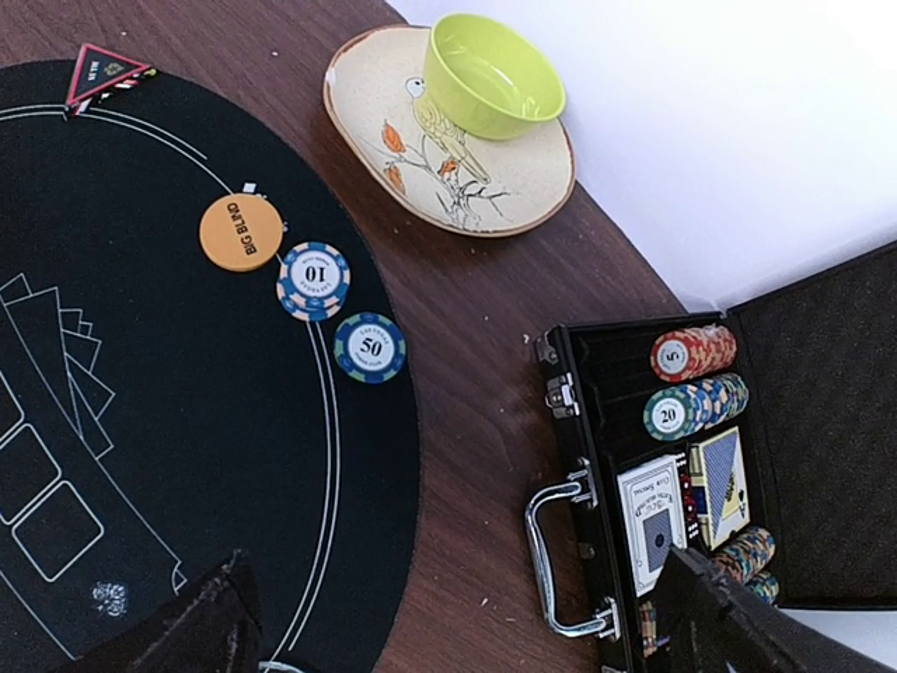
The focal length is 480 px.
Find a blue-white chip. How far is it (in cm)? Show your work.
Location: (369, 342)
Opposite edges: (343, 321), (395, 373)
Span in the image = sqrt((395 - 343)^2 + (373 - 321)^2) = 74 px
True span: about 4.1 cm
Depth = focal length * true span / span in the image = 480 * 4.1 / 74 = 26.6 cm
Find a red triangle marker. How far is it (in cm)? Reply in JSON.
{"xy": [101, 69], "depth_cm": 21.9}
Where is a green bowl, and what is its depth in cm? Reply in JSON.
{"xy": [491, 80], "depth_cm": 34.8}
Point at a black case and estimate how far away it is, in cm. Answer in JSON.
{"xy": [817, 340], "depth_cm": 31.6}
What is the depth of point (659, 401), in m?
0.332
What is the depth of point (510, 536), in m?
0.273
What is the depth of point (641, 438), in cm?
33.1
